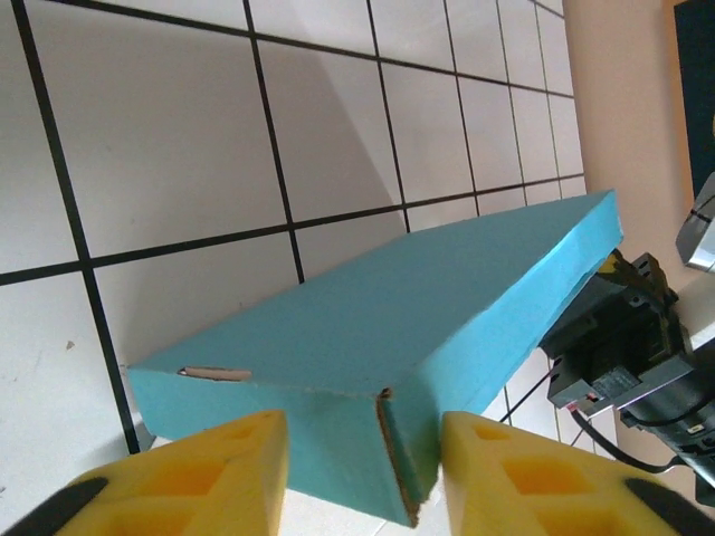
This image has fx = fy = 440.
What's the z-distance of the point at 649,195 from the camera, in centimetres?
57.2 cm.
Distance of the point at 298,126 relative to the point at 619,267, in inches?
7.5 in.
